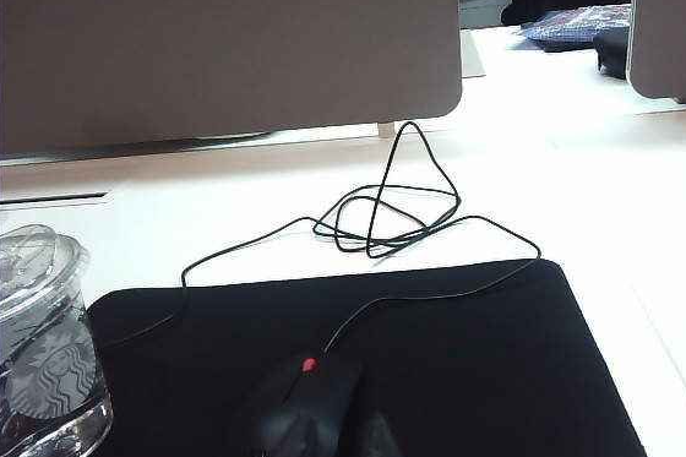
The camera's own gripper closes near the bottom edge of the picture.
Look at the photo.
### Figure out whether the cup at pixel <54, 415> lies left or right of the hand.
left

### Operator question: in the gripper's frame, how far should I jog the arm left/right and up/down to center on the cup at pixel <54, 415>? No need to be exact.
left 0.16m and down 0.15m

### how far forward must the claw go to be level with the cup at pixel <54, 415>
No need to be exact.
0.12m

